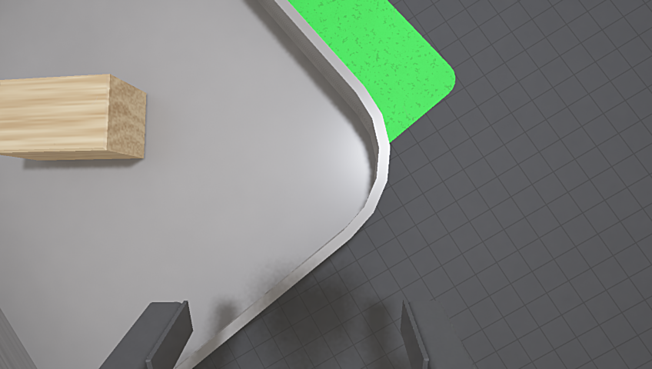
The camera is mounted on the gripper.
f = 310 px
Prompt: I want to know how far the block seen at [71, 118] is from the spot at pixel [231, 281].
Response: about 129 mm

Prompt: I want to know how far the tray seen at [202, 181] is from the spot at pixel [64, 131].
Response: about 77 mm

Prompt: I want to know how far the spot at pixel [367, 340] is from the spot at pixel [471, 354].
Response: about 58 mm

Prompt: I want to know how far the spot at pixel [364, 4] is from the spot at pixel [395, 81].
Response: about 54 mm

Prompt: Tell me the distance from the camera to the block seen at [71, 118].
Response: about 173 mm

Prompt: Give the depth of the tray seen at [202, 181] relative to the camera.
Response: about 196 mm

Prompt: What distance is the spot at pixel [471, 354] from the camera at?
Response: about 174 mm

